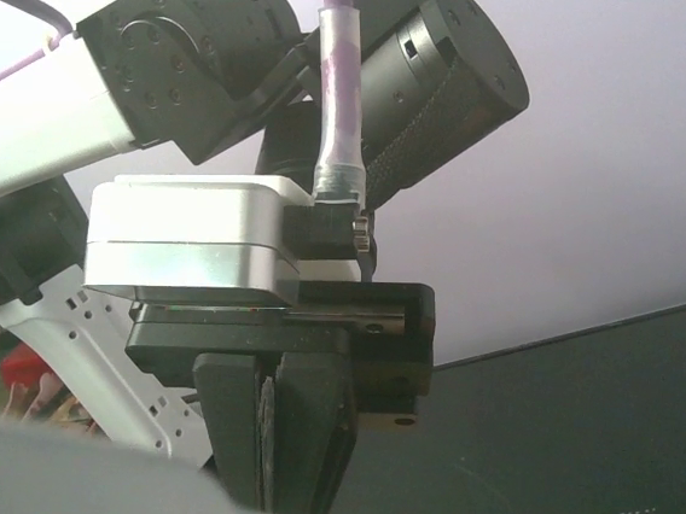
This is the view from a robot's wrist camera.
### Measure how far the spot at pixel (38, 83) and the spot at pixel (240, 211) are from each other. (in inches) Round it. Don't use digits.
Eight inches

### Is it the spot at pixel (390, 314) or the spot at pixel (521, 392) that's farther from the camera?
The spot at pixel (521, 392)

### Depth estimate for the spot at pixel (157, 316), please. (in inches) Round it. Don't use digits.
Six inches

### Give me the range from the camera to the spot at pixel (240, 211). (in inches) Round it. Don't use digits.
Four inches

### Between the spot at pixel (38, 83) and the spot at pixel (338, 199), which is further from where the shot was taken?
The spot at pixel (38, 83)

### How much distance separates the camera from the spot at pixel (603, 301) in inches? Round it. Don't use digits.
Twenty-nine inches

